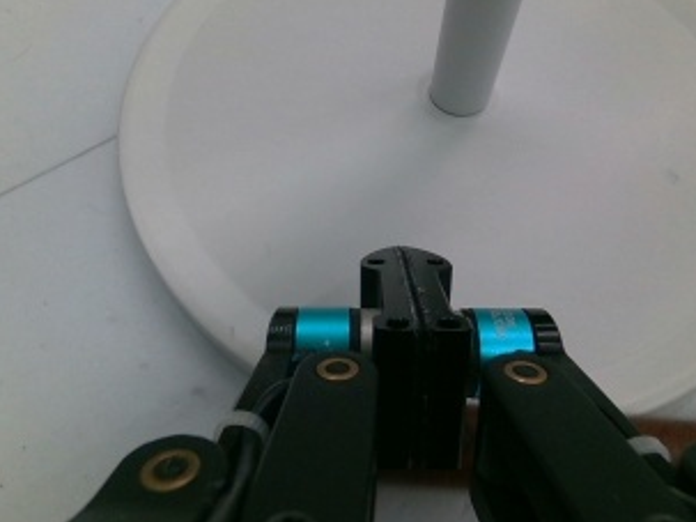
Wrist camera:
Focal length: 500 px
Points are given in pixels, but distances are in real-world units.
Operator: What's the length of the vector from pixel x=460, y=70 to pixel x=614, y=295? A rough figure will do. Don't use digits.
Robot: seven centimetres
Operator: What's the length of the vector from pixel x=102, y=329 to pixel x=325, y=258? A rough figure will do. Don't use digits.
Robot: six centimetres
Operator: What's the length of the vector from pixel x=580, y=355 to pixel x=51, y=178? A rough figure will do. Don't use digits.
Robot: sixteen centimetres
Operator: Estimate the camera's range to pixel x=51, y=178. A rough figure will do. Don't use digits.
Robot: fifteen centimetres
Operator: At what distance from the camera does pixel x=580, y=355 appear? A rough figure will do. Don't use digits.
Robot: twelve centimetres
